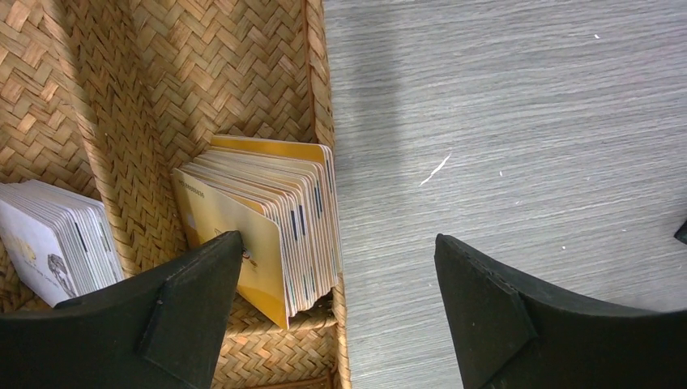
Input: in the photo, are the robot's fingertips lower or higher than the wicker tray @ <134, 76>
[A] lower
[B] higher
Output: [A]
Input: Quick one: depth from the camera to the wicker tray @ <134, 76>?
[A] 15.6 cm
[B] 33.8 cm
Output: [A]
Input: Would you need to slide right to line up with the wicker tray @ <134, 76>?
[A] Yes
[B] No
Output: [B]
